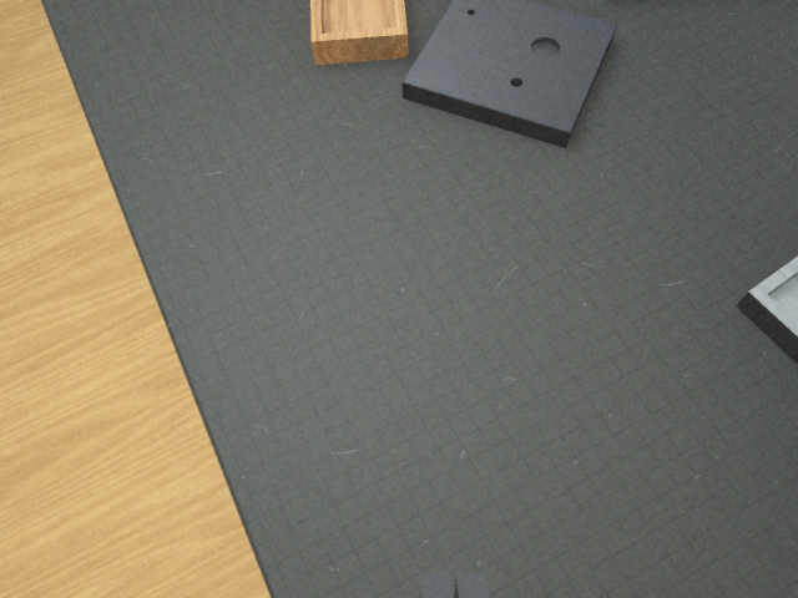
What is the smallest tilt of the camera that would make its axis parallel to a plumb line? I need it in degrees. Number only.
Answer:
28
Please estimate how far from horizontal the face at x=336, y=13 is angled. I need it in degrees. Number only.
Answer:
0
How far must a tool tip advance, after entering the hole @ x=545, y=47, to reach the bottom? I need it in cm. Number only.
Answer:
0.3
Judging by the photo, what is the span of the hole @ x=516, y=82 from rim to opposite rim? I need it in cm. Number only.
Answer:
0.6
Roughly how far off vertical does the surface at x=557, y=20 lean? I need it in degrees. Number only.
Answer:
90
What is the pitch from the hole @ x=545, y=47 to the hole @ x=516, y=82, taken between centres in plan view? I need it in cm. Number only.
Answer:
3.0
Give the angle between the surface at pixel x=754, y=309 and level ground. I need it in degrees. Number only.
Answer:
90
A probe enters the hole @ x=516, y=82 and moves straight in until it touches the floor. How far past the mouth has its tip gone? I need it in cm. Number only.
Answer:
0.5
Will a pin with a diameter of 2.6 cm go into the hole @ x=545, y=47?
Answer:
No.
